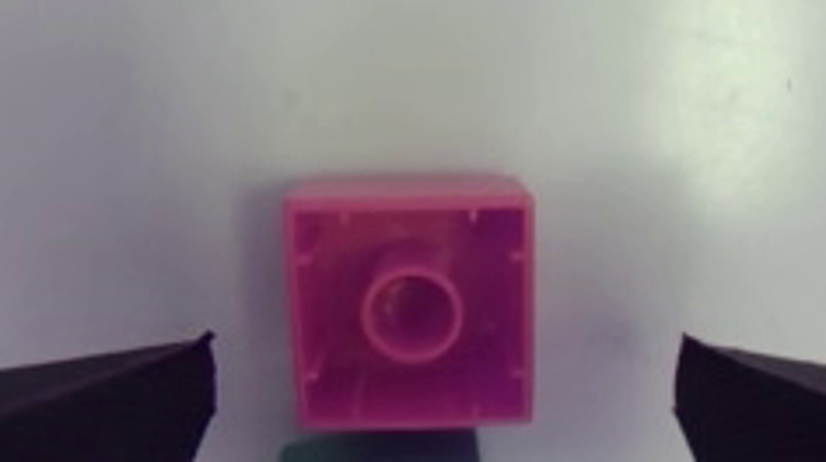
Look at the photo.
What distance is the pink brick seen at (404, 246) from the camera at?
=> roughly 108 millimeters
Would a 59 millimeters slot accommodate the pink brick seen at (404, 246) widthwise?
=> yes
